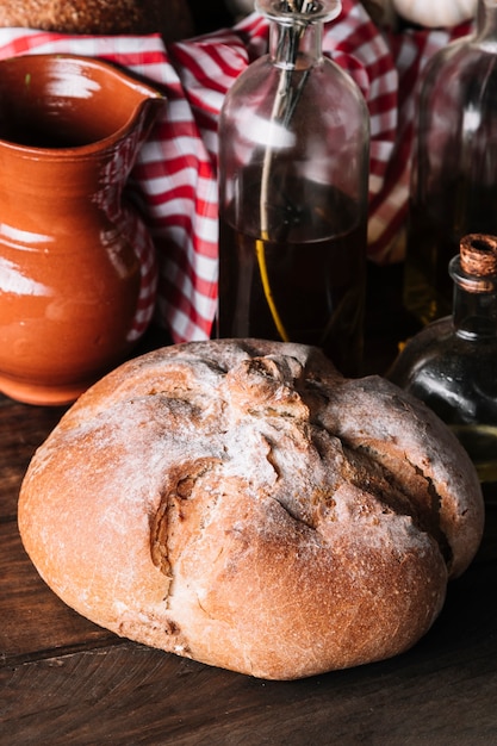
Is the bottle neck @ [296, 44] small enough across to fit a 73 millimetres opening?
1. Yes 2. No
1.
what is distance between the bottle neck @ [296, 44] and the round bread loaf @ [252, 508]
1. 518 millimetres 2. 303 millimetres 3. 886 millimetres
2.
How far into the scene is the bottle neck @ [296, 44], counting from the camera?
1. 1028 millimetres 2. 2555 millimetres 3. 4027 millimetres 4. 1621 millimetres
1.
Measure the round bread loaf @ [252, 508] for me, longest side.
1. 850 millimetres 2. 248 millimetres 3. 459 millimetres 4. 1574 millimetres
2.
